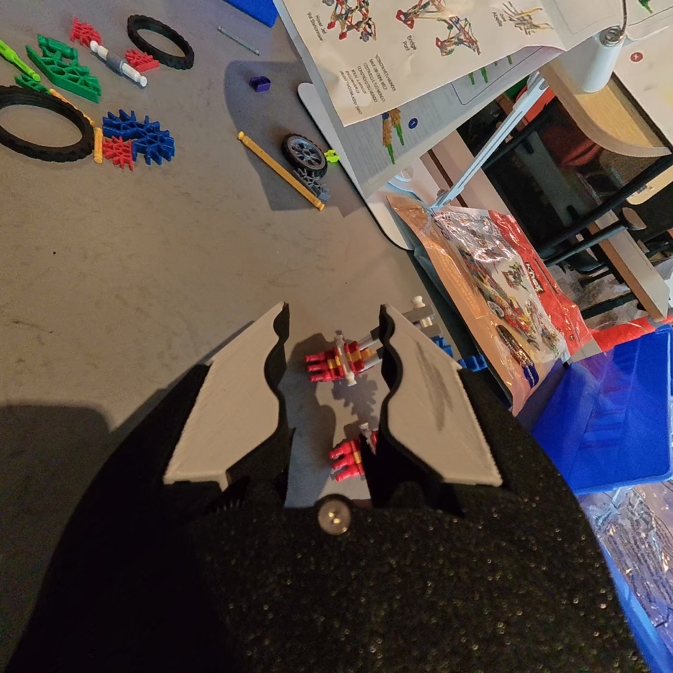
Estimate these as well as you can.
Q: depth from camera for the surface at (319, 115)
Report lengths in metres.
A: 0.306
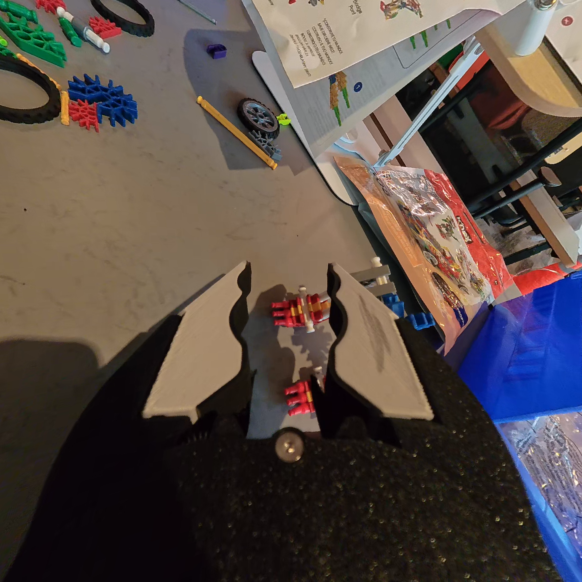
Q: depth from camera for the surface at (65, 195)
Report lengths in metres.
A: 0.139
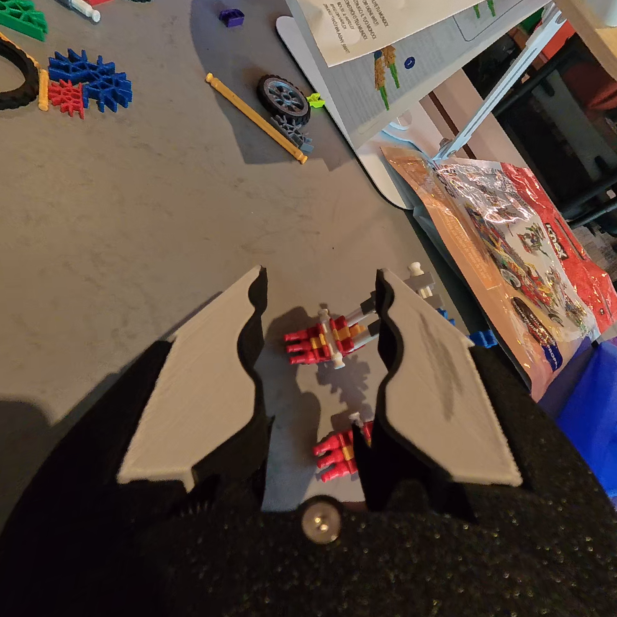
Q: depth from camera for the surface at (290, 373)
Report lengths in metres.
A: 0.181
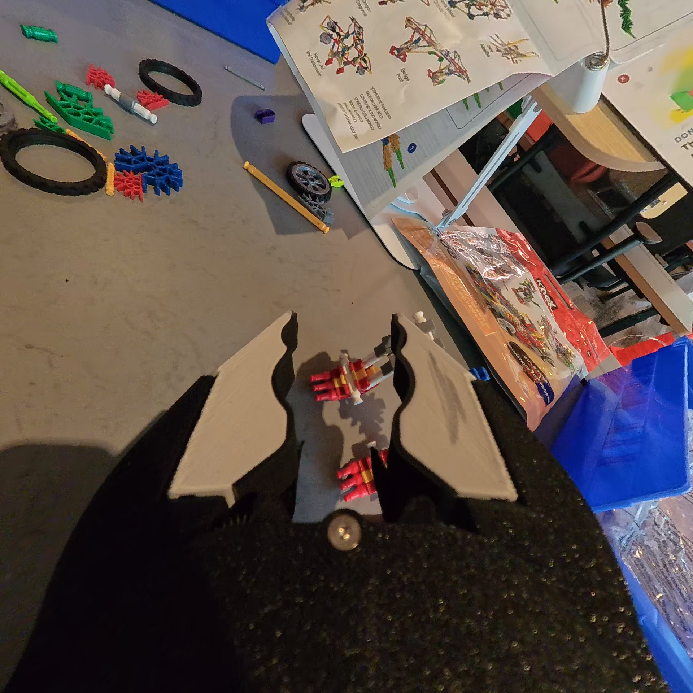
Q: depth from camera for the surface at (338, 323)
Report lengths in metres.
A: 0.222
